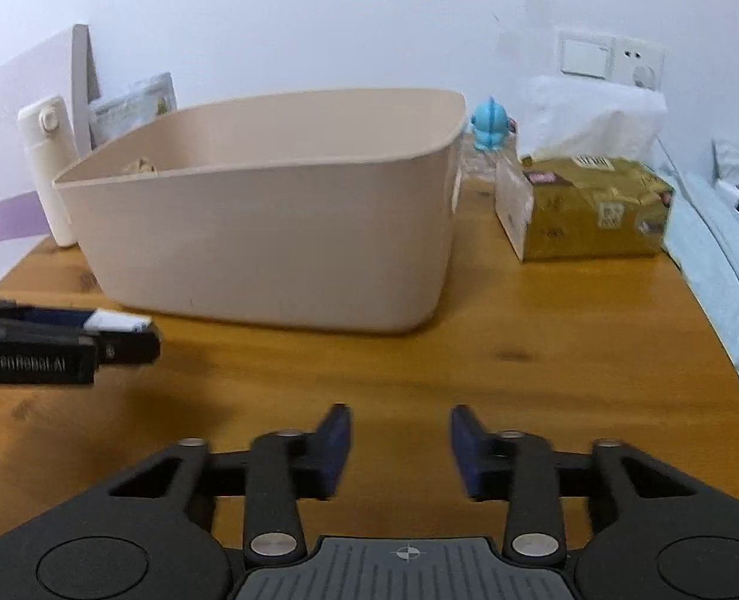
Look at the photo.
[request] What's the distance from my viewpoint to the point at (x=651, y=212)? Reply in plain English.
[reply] Somewhere near 11.7 inches.
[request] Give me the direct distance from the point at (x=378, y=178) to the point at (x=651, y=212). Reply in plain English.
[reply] Just about 9.5 inches.
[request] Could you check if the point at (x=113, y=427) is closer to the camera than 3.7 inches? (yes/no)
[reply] no
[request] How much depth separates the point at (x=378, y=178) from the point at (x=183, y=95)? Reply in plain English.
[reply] Something like 17.8 inches.
